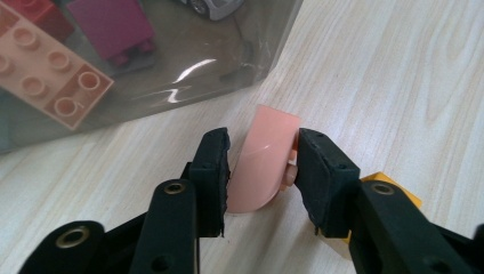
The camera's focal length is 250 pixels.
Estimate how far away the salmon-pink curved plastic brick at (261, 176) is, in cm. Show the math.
Actual span ≈ 4.3 cm
Edge pixels: (248, 212), (286, 113)
Span in pixels = √((286 − 248)² + (212 − 113)²) = 106 px
Distance = focal length × actual span / span in pixels = 250 × 4.3 / 106 = 10.1 cm
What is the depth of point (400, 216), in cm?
5.9
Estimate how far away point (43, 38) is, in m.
0.119
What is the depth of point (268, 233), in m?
0.121
